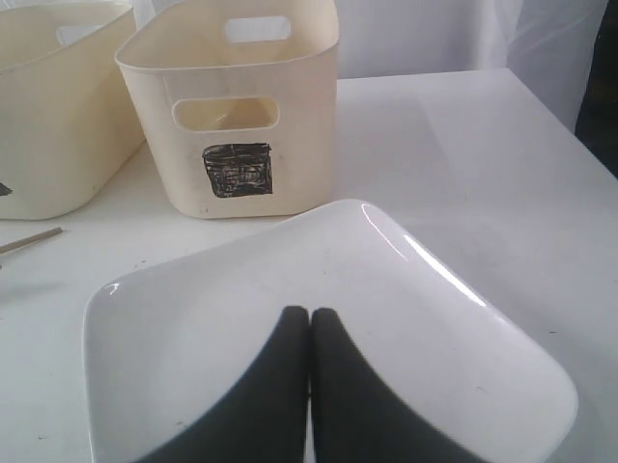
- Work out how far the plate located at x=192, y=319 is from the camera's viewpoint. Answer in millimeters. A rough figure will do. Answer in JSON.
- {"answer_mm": 331}
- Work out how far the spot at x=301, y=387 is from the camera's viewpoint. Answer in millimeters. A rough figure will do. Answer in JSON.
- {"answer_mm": 81}
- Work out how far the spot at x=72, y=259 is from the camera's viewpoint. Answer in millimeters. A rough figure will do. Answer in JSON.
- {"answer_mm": 393}
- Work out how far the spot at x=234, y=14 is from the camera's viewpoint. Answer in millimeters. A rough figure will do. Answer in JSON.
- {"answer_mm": 549}
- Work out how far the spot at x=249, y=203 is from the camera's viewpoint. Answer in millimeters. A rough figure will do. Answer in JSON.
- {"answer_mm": 408}
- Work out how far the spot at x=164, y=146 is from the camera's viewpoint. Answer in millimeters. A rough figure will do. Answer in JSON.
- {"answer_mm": 365}
